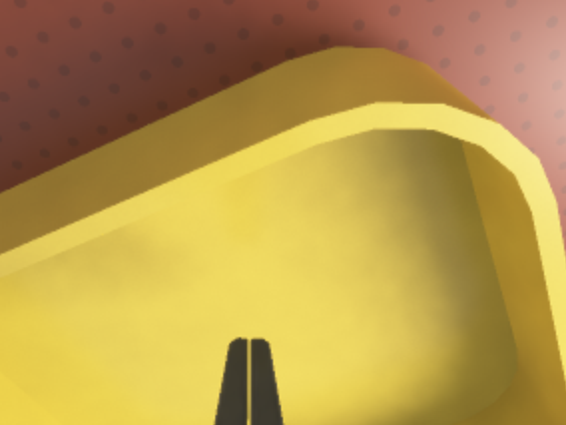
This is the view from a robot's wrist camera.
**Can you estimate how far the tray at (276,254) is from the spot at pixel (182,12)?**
3.1 in

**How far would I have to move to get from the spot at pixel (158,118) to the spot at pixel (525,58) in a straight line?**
4.0 in

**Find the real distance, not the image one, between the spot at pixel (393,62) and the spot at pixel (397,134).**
1.1 in

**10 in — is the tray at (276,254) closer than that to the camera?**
yes

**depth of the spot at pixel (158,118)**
4.8 in

